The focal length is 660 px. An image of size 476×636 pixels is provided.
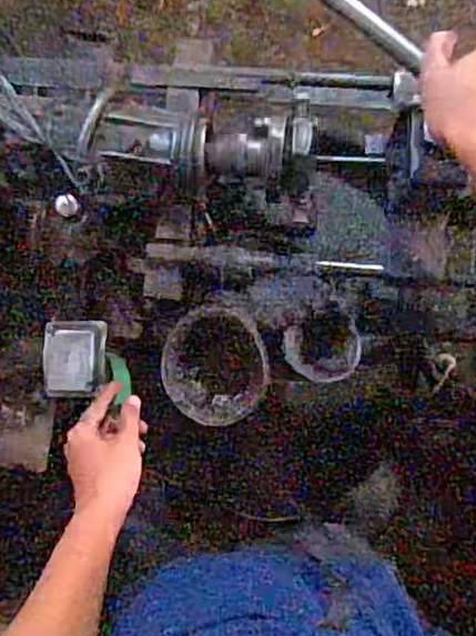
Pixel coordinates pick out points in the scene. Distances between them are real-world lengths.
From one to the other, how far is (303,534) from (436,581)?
0.132 meters

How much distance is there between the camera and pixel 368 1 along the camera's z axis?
143.3 cm

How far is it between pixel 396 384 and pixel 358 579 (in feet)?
0.607

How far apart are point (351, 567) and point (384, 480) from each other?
8.8 centimetres

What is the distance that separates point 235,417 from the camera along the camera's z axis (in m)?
0.709

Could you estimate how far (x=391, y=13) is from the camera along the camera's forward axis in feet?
4.701

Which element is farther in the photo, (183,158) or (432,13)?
(432,13)

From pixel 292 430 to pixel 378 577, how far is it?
0.541ft

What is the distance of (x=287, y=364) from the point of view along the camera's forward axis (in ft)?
2.281

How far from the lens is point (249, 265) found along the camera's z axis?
68.9cm

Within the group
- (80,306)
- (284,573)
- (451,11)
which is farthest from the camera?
(451,11)

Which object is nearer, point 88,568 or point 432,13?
point 88,568

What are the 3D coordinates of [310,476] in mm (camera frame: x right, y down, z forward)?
(73, 161, 673)

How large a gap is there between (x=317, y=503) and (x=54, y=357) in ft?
1.074

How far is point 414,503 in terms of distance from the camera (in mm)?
626

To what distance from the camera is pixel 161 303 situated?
709 mm

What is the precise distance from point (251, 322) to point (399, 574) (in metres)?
0.280

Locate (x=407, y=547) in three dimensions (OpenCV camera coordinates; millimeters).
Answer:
(156, 211, 613)

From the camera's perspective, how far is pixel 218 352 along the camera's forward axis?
2.323 ft

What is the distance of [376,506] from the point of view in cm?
64.0

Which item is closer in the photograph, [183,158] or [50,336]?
[183,158]

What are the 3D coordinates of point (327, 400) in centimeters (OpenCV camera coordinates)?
(9.3, 8.5, 68.5)

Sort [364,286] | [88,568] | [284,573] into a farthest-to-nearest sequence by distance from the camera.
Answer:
[364,286] → [284,573] → [88,568]
